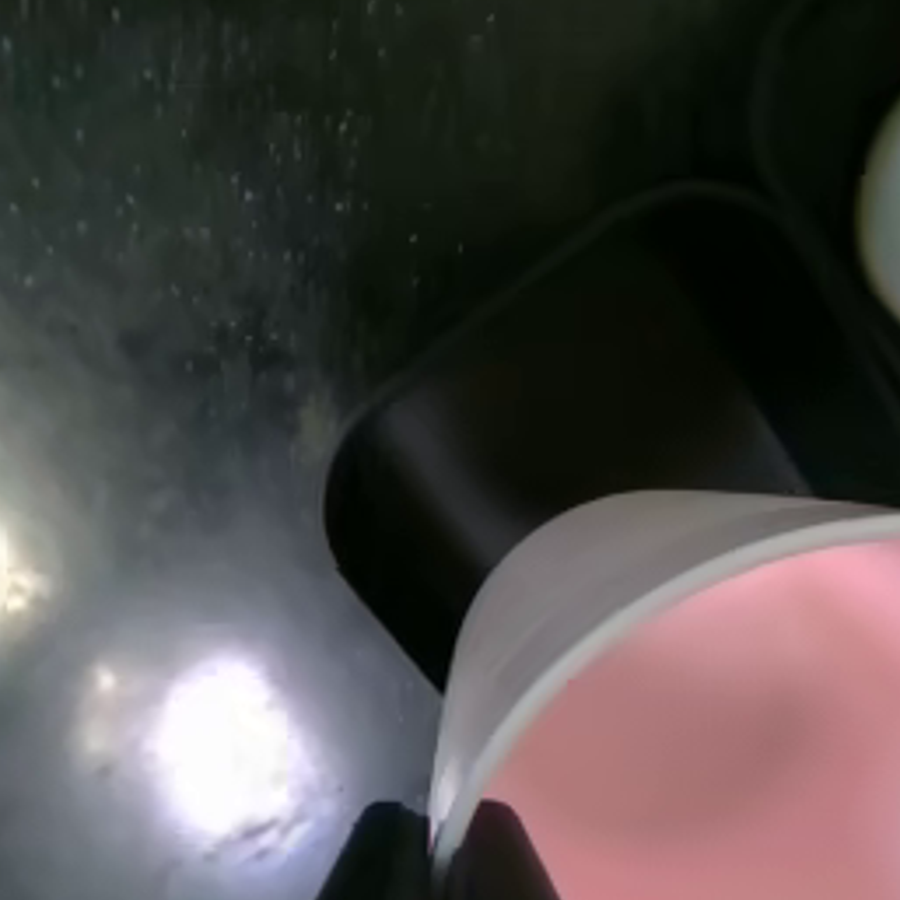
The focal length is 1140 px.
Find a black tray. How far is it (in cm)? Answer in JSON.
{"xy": [653, 369], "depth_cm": 22.7}
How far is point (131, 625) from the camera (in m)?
0.226
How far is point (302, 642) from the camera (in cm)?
23.0
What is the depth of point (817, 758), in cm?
15.7
